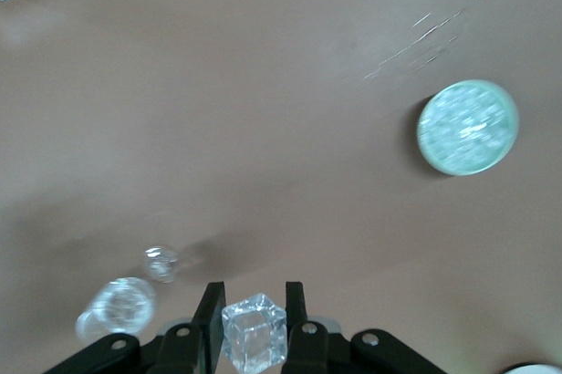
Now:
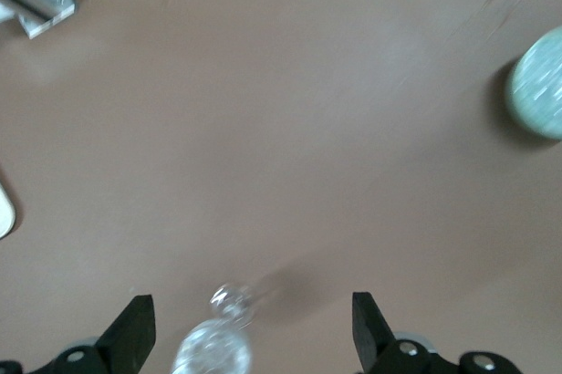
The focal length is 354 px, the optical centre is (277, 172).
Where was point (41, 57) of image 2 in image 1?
[10, 22]
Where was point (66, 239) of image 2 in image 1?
[25, 187]
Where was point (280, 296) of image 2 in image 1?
[200, 262]
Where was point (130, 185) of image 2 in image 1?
[84, 151]
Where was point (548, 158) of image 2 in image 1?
[445, 187]
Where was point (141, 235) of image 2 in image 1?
[90, 195]
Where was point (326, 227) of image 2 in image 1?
[245, 213]
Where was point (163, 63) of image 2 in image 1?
[121, 46]
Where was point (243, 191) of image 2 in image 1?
[179, 171]
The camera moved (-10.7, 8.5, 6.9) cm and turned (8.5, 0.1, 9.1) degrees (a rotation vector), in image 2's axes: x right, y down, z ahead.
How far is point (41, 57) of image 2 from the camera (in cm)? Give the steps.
In image 1: (10, 22)
Lens distortion: small
Corrected for the turn = (10, 22) rotated by (-8.5, -0.1, -9.1) degrees = (4, 122)
Shift in y = 122 - 57 = 65 px
Pixels from centre = 122 - 172 = -50 px
Depth = (focal length · move down - pixels from centre · move ahead) / shift = (354 · 8.5 - (-50) · 6.9) / 65 = (3009 - (-345)) / 65 = 3354 / 65 = 51.6 cm
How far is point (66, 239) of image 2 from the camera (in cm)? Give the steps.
In image 1: (25, 187)
Lens distortion: small
Corrected for the turn = (25, 187) rotated by (-8.5, -0.1, -9.1) degrees = (27, 281)
Shift in y = 281 - 239 = 42 px
Pixels from centre = 281 - 172 = 109 px
Depth = (focal length · move down - pixels from centre · move ahead) / shift = (354 · 8.5 - 109 · 6.9) / 42 = (3009 - 752.1) / 42 = 2256.9 / 42 = 53.7 cm
